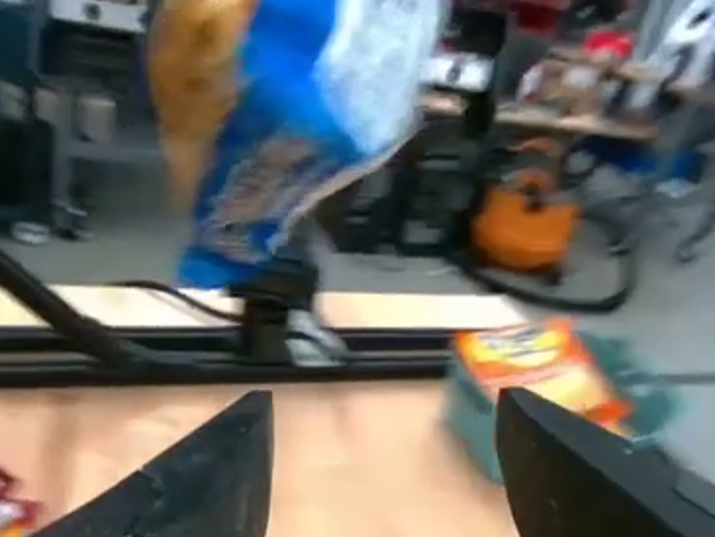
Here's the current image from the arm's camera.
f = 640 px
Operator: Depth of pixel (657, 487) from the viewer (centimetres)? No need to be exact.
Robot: Approx. 7 centimetres
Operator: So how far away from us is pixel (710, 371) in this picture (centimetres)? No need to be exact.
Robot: Approx. 266 centimetres
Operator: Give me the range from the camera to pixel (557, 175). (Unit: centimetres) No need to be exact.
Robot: Approx. 311 centimetres
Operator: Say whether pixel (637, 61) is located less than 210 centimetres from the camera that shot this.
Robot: No
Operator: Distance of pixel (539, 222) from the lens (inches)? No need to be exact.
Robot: Approx. 116 inches
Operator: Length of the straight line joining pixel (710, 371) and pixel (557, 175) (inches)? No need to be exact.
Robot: Approx. 43 inches
